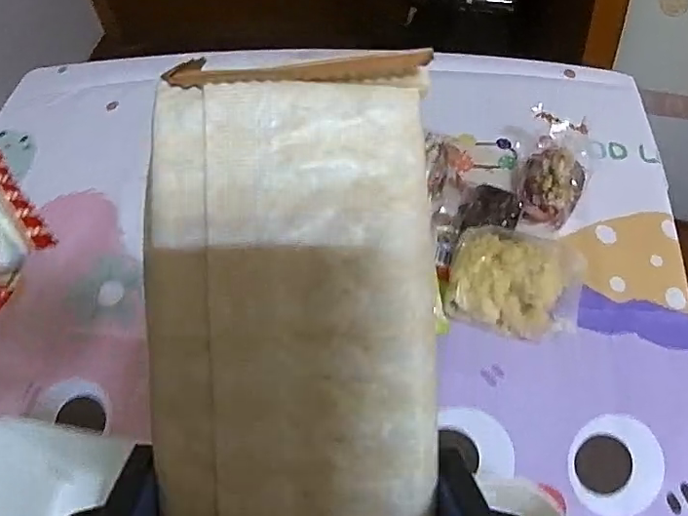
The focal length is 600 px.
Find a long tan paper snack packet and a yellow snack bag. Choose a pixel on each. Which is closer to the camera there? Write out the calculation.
Long tan paper snack packet: pixel (294, 267), depth ≈ 10.7 cm
Yellow snack bag: pixel (507, 274), depth ≈ 36.9 cm
Depths: 10.7 < 36.9
Closer: long tan paper snack packet
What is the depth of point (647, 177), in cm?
42.1
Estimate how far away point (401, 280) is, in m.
0.11
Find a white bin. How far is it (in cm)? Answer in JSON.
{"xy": [19, 480], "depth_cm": 32.3}
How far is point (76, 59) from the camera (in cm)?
154.6
